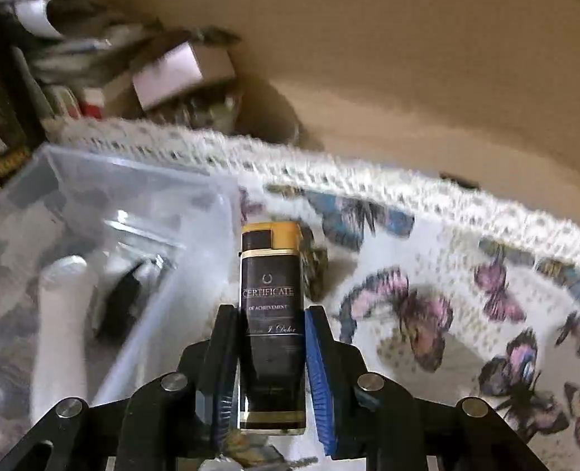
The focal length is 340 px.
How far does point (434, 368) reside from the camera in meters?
0.189

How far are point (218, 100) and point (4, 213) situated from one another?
207 millimetres

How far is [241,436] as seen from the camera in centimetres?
16.2

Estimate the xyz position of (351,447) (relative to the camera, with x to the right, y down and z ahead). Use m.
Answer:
(0.014, 0.047, 0.066)

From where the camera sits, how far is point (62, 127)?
0.280 metres

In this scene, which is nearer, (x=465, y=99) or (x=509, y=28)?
(x=509, y=28)

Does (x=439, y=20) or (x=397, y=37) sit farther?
(x=397, y=37)

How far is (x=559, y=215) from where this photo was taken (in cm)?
30.3

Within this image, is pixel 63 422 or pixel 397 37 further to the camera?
pixel 397 37

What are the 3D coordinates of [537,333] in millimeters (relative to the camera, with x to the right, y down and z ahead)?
(182, 71, 197)

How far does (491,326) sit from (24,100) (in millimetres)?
438

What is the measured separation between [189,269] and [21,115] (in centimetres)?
25.2

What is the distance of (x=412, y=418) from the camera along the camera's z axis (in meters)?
0.065

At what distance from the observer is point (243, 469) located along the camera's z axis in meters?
0.149

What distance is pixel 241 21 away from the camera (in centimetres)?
28.3

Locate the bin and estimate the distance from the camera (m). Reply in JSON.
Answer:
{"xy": [82, 221], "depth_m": 0.249}

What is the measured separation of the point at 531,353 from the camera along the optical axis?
0.188 m

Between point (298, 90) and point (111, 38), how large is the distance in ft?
0.613
